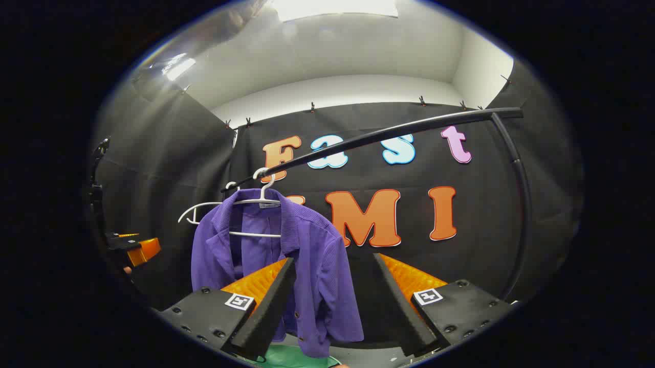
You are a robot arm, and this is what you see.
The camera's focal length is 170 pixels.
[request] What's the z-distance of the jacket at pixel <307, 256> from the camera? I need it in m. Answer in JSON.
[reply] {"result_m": 0.348}
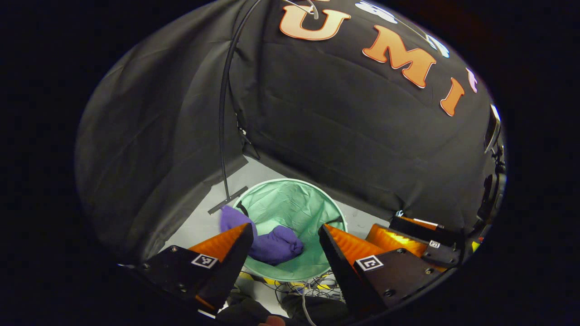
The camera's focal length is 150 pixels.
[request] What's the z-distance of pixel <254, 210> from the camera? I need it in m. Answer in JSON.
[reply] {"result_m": 0.536}
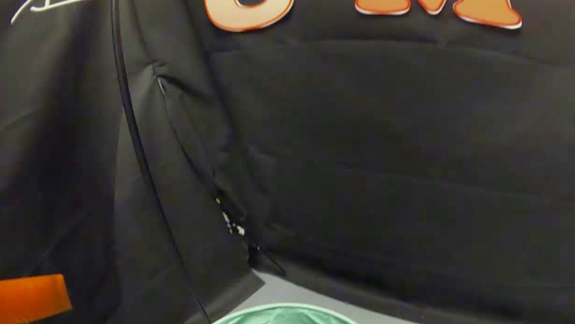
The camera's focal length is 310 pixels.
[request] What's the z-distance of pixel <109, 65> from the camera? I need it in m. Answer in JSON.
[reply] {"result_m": 0.819}
